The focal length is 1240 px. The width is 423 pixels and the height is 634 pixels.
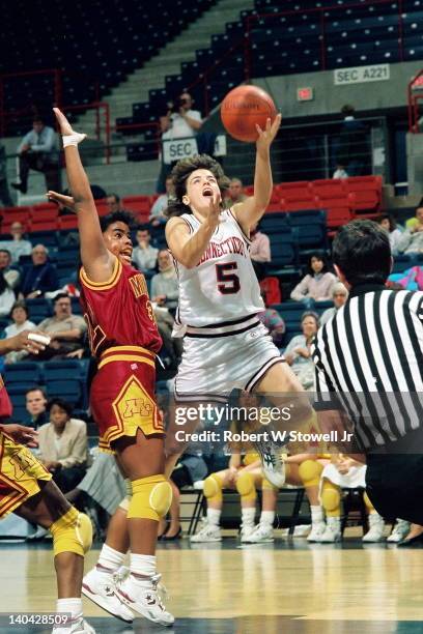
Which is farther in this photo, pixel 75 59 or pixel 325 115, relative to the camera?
pixel 75 59

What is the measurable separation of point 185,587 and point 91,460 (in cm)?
497

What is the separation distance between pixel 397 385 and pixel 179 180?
117 inches

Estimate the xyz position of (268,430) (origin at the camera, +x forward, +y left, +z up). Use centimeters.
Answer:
(708, -32, -65)

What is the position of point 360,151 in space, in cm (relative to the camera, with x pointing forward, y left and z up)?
(1861, -223, 248)

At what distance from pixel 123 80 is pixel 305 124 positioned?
566 centimetres

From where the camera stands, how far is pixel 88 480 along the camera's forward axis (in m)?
11.3

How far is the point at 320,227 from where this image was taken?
603 inches

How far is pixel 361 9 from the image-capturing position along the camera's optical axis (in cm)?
2020

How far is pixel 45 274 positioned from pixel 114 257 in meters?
10.3

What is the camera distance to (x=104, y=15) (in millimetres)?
24000

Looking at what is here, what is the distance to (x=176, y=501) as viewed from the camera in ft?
36.2

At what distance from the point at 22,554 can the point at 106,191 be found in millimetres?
10962

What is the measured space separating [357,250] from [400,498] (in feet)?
2.74

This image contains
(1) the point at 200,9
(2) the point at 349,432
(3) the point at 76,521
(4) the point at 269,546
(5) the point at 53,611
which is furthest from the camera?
(1) the point at 200,9

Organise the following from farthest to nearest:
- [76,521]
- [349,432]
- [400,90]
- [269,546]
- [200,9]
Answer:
[200,9], [400,90], [269,546], [76,521], [349,432]

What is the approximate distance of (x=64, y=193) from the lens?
18.9 m

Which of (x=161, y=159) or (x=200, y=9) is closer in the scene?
(x=161, y=159)

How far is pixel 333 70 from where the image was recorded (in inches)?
752

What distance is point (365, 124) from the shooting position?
18656 millimetres

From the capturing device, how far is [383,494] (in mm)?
4039

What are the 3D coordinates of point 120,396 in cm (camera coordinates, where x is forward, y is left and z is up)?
(571, 42, -36)

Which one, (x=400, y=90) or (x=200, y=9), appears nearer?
(x=400, y=90)
